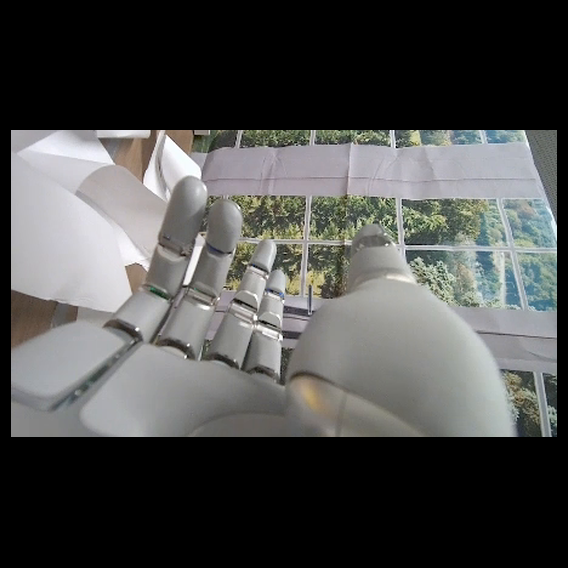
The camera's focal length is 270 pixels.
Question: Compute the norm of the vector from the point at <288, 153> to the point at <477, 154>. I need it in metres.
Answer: About 0.431 m.

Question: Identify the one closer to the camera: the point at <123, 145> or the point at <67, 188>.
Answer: The point at <67, 188>.

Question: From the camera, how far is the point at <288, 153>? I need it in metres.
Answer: About 0.707 m.

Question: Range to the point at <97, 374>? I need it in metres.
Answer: About 0.059 m.

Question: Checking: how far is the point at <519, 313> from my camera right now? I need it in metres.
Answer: About 0.524 m.

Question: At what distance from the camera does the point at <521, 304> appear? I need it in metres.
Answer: About 0.530 m.

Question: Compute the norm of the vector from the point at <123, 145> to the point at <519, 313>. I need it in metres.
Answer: About 0.715 m.

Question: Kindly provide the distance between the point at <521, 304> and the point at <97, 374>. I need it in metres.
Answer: About 0.664 m.

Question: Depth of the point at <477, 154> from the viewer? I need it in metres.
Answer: About 0.676 m.

